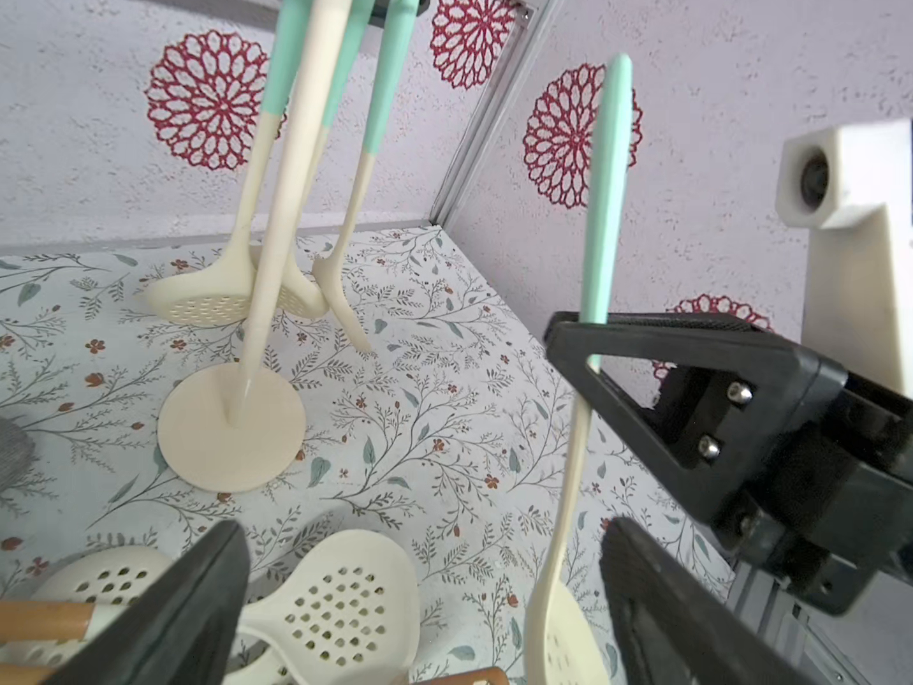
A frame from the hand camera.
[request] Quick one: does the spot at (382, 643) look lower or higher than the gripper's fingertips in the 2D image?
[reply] In the 2D image, the spot at (382, 643) appears lower than the gripper's fingertips.
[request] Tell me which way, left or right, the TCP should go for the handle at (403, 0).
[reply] Left, judging by the image.
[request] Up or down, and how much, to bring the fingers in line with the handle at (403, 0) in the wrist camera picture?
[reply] Nudge it 11.8 cm up.
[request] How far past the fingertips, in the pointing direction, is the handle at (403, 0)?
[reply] It's 21.1 cm.
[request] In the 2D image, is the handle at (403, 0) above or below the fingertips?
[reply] The handle at (403, 0) appears above the fingertips in the 2D image.
